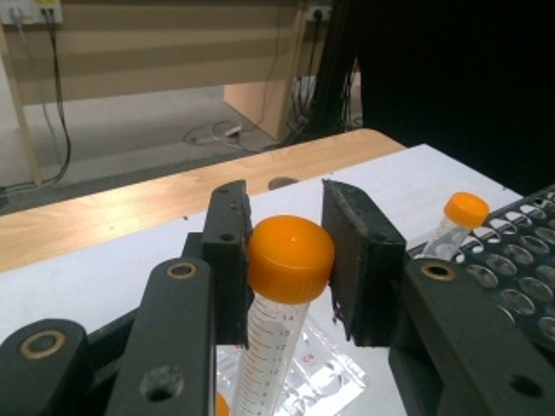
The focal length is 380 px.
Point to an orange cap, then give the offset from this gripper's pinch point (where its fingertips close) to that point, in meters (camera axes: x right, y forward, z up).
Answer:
(292, 259), offset (0.003, -0.022, -0.010)

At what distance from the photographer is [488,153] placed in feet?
3.663

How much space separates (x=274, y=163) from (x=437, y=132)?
0.909 m

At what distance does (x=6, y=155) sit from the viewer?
5.081 feet

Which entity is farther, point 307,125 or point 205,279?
point 307,125

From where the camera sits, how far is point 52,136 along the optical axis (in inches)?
66.33

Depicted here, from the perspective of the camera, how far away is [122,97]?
2192mm

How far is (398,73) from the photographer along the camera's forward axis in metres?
1.325

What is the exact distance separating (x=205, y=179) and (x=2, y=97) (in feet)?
7.137

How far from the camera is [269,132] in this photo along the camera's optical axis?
2014 millimetres

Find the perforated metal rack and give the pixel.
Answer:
(547, 267)

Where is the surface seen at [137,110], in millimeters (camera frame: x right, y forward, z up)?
(-800, 2094, 561)

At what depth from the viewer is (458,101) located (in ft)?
3.787

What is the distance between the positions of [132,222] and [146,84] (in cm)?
121.7

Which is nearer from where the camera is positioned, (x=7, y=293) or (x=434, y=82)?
(x=7, y=293)

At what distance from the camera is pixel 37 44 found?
1126 millimetres

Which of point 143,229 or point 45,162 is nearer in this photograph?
point 143,229

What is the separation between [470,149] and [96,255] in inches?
44.72

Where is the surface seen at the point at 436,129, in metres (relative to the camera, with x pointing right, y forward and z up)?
(0.504, 1.247, 0.252)
